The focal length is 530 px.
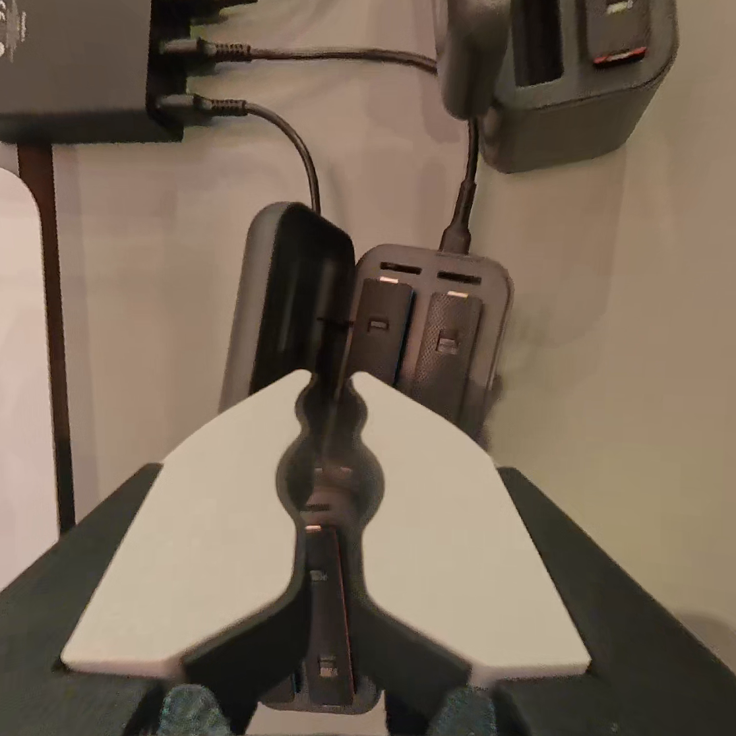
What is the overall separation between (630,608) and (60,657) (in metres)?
0.07

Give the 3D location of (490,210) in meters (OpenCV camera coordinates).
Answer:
(0.044, -0.056, 0.206)

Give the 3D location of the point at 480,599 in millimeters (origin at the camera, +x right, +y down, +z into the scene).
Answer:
(15, 32, 70)

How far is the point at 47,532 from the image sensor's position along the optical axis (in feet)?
0.80

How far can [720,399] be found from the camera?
0.19 m

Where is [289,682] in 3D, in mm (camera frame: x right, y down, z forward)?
(-26, 102, 160)

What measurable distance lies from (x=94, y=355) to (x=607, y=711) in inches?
9.65

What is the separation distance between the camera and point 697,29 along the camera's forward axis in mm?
193

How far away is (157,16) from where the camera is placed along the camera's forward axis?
8.34 inches

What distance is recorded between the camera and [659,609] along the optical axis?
0.07 metres

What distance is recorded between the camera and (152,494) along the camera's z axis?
0.275 feet

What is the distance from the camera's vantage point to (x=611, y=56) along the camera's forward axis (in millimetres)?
147

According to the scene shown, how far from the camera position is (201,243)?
0.757 ft

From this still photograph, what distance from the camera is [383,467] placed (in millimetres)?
94
